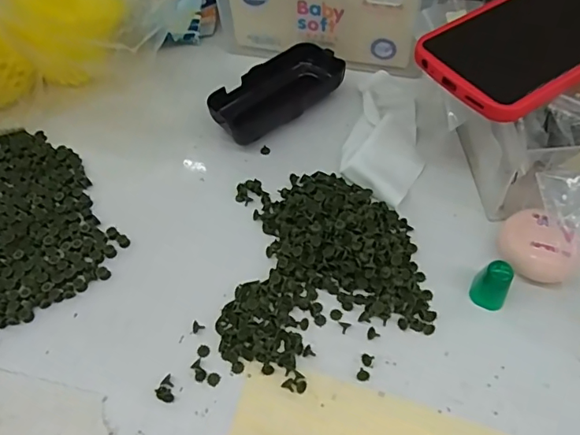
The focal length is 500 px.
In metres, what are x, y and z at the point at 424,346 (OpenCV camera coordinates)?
(0.078, 0.074, 0.290)

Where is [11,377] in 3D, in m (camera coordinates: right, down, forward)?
(-0.162, 0.093, 0.291)

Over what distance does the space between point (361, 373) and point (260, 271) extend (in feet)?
0.289

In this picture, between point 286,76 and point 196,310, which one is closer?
point 196,310

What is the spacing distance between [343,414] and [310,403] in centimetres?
1.9

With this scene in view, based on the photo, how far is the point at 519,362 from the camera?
281mm

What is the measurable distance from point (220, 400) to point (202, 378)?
0.053 feet

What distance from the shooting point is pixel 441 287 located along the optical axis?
311mm

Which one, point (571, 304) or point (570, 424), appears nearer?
point (570, 424)

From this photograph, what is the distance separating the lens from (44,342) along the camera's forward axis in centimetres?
30.0

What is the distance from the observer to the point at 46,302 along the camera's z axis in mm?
312

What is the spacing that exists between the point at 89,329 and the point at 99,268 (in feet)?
0.130

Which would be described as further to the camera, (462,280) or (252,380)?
(462,280)

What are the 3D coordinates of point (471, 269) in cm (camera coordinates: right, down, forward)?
(11.5, 3.3, 31.8)

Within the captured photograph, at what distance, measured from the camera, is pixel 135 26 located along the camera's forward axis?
0.358 m

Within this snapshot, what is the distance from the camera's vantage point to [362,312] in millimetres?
301

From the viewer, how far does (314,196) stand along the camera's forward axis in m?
0.337

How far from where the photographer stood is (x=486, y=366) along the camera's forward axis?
281 mm

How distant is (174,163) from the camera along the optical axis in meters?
0.382

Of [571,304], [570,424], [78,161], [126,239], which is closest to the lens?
[570,424]

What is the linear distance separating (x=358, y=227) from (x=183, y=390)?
14.2 centimetres

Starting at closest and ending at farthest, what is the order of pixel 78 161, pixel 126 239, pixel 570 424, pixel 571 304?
pixel 570 424, pixel 571 304, pixel 126 239, pixel 78 161

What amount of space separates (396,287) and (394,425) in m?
0.077
